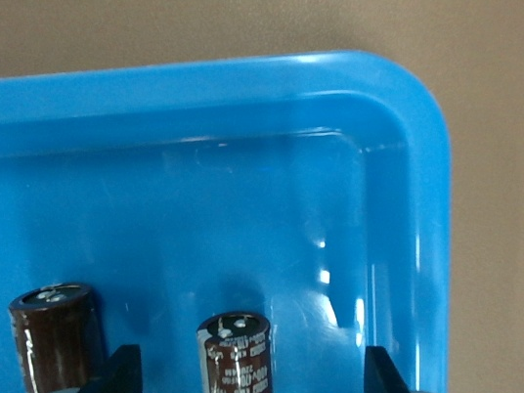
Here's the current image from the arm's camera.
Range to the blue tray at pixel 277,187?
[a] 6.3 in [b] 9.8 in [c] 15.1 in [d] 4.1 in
a
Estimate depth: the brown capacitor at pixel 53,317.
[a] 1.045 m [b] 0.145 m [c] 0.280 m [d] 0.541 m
b
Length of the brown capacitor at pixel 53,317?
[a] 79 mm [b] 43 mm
b
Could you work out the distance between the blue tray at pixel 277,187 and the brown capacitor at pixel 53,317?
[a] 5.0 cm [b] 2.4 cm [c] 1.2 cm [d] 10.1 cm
d
